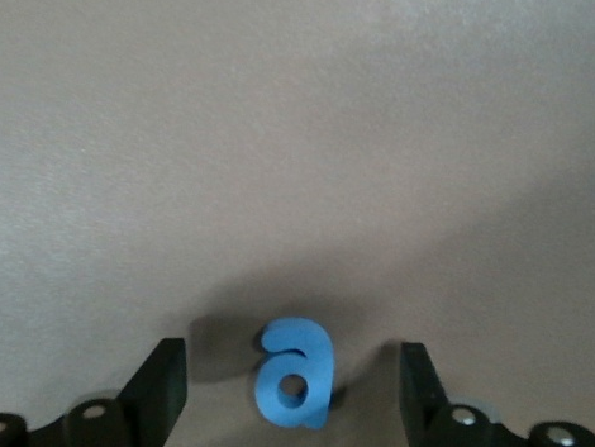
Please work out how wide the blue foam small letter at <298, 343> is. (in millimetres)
approx. 22 mm

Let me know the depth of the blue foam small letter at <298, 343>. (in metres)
approx. 0.150 m

